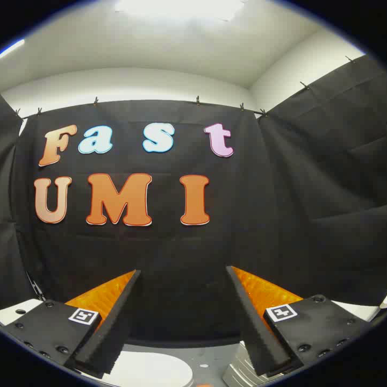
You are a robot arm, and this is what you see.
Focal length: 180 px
Which is the far one, the point at (x=305, y=125) or the point at (x=236, y=74)?
=> The point at (x=236, y=74).
Give the depth of the point at (x=279, y=128) relative to the camera.
=> 119.1 cm.
Report the depth value at the point at (x=264, y=159).
=> 120.0 cm.
Range to the point at (x=89, y=159)?
=> 97.4 cm.
Distance of the point at (x=239, y=127) from the lens?
=> 128.2 cm.
please estimate depth for the point at (x=105, y=108)
=> 111.5 cm.
